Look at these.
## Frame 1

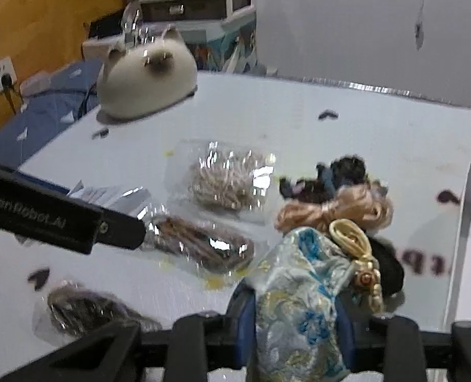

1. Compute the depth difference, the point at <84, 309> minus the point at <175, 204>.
My estimate is -123 millimetres.
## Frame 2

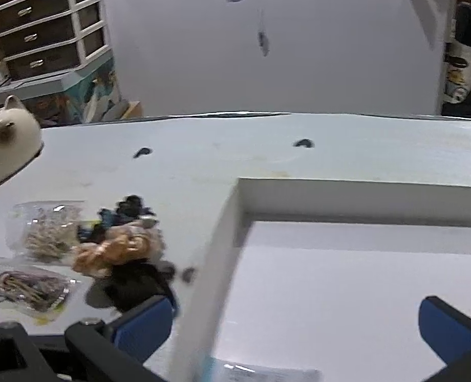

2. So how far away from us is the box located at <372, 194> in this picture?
Somewhere near 399 millimetres.
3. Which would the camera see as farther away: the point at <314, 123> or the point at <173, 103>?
That's the point at <173, 103>.
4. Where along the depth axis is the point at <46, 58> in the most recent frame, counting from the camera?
Depth: 1084 millimetres.
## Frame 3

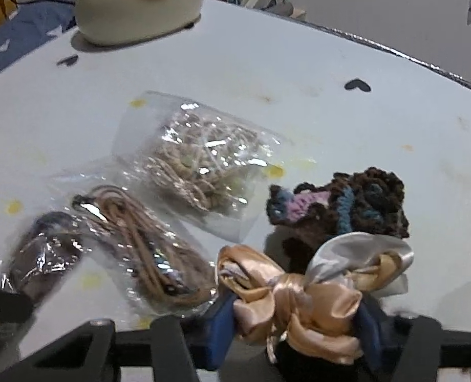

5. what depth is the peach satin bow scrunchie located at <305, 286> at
I'd say 129 millimetres.
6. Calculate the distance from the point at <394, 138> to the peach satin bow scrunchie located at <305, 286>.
roughly 253 millimetres
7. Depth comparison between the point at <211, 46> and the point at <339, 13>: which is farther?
The point at <339, 13>, by depth.
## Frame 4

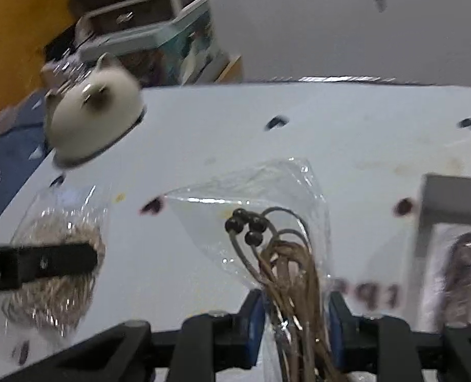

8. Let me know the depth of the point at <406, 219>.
I'd say 345 millimetres.
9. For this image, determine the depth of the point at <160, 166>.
Looks like 516 millimetres.
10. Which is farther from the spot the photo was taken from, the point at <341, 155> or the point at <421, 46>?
It would be the point at <421, 46>.
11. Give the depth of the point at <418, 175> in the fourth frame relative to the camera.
About 380 millimetres.
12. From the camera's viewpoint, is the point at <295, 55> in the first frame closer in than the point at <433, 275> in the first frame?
no
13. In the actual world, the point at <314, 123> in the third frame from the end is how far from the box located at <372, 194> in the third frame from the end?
About 239 millimetres apart.
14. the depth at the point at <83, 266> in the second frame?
Depth: 366 millimetres.
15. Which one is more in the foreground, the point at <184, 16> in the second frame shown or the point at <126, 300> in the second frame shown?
the point at <126, 300> in the second frame shown
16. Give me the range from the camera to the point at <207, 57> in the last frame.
It's roughly 1229 millimetres from the lens.
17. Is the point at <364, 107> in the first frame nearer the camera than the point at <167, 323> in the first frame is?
no
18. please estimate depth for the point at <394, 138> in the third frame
334 millimetres.
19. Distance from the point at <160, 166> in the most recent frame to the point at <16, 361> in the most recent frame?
approx 315 millimetres
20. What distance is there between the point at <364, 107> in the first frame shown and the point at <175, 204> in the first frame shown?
I get 325 millimetres.
